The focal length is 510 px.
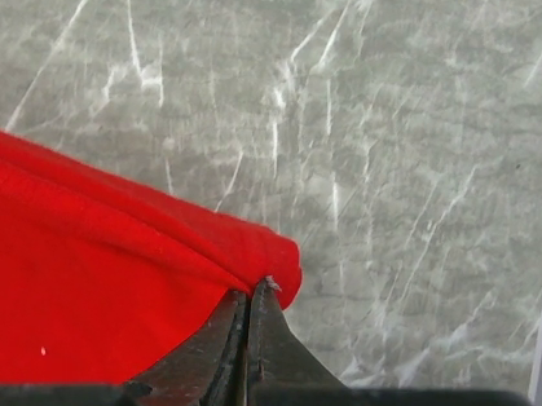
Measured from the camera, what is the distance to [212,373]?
0.270ft

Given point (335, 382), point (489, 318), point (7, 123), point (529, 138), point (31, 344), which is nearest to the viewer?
point (335, 382)

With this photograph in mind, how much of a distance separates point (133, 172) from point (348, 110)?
0.102m

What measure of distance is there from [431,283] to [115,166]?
150 millimetres

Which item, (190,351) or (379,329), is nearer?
(190,351)

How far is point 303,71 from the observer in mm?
240

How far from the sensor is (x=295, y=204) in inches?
8.98

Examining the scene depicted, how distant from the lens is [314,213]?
0.751ft

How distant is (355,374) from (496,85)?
15.7 cm

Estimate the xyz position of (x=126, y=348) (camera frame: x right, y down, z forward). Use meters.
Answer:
(-0.053, 0.053, 0.182)

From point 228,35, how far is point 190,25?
17 millimetres

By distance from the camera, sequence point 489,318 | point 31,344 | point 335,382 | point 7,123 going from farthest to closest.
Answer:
1. point 489,318
2. point 7,123
3. point 31,344
4. point 335,382

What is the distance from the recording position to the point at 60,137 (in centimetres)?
21.6

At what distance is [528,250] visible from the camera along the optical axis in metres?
0.243

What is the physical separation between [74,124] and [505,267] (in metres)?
0.206

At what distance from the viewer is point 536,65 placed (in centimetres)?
26.2

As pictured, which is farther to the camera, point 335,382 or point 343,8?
point 343,8

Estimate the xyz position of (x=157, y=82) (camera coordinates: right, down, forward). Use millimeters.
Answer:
(-50, -53, 228)

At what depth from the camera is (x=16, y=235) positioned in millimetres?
180

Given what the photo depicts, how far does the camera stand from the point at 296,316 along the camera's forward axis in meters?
0.219

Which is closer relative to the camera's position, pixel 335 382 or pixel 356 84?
pixel 335 382

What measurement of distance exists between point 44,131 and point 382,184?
150mm

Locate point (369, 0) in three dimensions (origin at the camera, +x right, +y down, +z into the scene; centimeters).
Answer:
(4.8, -9.8, 25.2)
